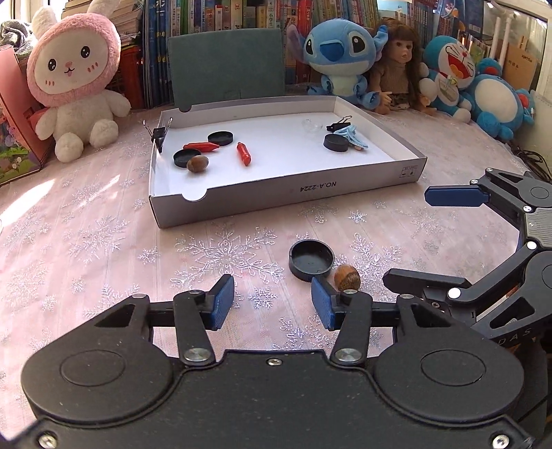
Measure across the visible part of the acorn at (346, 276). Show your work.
Physical size ≈ 1.8 cm
Edge pixels: (333, 278), (359, 276)
Size in pixels = √((359 - 333)² + (278 - 276)²) = 26 px
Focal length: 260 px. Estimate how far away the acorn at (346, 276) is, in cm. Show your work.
Distance from the camera = focal length × physical size / size in pixels = 260 × 1.8 / 26 = 18.0 cm
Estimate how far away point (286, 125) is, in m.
0.377
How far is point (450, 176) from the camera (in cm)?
31.1
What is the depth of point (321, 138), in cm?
34.8
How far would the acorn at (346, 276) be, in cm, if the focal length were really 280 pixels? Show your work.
Distance from the camera = focal length × physical size / size in pixels = 280 × 1.8 / 26 = 19.4 cm
